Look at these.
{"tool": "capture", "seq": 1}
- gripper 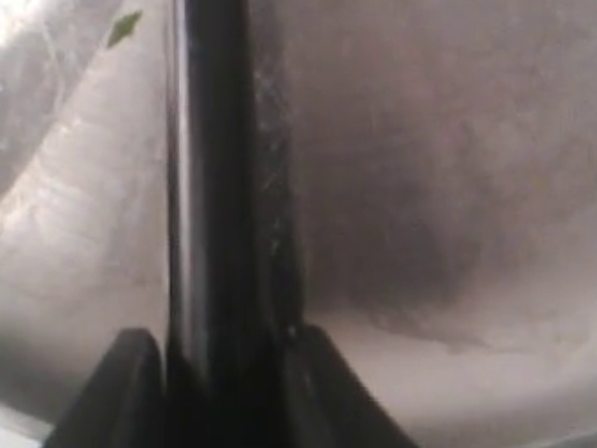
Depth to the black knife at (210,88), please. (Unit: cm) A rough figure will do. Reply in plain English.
The depth is 14 cm.
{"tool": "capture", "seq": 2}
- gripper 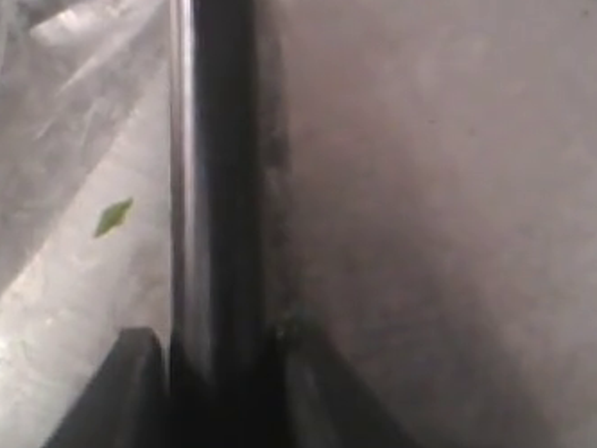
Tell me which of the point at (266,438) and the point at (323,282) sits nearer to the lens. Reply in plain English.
The point at (266,438) is the nearer one.
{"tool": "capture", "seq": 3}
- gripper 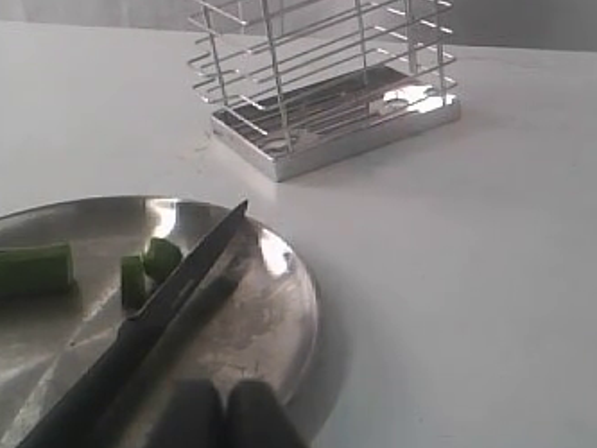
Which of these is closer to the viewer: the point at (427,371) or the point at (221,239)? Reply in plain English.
The point at (427,371).
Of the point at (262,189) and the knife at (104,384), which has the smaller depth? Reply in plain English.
The knife at (104,384) is closer to the camera.
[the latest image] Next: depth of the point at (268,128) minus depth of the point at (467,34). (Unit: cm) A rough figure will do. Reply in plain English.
Around -17 cm, I think.
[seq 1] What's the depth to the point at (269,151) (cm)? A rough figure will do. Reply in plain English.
Roughly 15 cm.
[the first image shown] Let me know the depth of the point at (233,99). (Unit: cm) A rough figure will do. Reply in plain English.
14 cm or so.
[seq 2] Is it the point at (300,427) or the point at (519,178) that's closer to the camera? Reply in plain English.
The point at (300,427).
